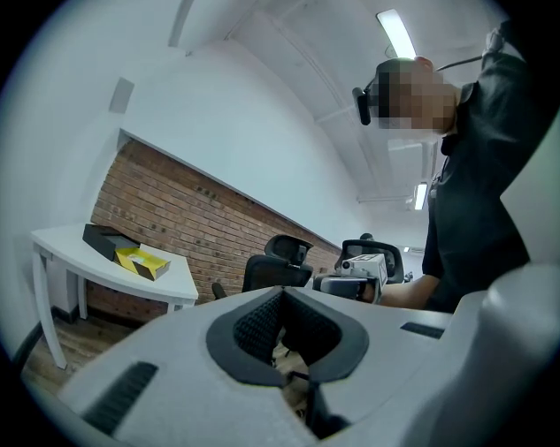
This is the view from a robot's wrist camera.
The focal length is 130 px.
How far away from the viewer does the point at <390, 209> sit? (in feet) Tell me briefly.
Somewhere near 11.1 ft.
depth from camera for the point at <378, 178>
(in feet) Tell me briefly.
Close to 8.5 ft.
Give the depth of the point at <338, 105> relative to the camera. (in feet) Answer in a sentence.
Its depth is about 4.9 ft.
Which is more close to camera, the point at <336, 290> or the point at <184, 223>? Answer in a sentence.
The point at <336, 290> is in front.
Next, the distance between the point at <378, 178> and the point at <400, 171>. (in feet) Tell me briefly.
roughly 2.5 ft
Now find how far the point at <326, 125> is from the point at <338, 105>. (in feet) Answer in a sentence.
It comes to 1.4 ft.
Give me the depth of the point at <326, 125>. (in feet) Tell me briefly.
Approximately 6.3 ft.
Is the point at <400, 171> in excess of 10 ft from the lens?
no
